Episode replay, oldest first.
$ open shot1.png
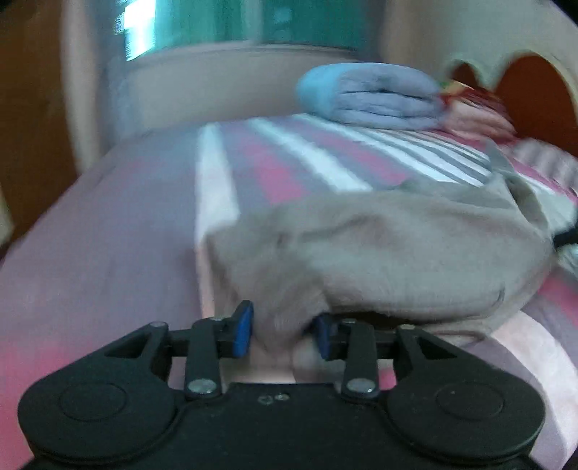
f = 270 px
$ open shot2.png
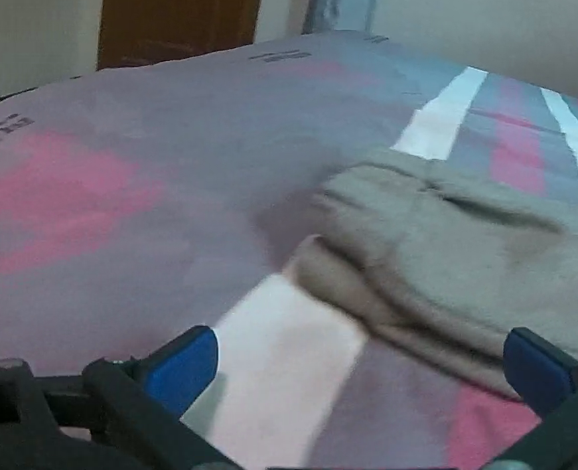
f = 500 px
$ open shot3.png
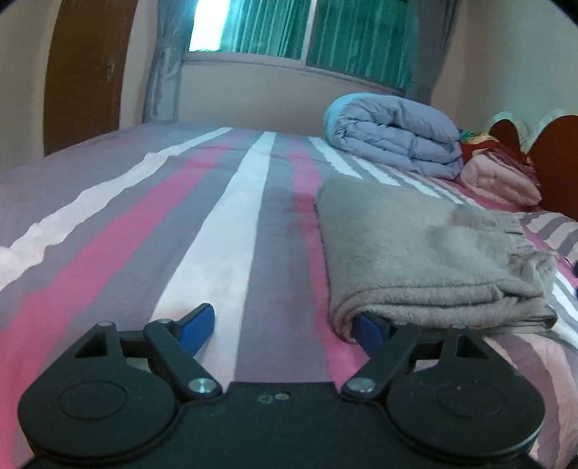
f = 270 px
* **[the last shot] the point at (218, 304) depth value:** 0.165m
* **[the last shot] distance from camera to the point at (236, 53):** 1.349m
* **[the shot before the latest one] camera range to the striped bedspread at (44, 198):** 0.256m
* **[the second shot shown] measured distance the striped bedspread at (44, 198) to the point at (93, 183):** 0.034m
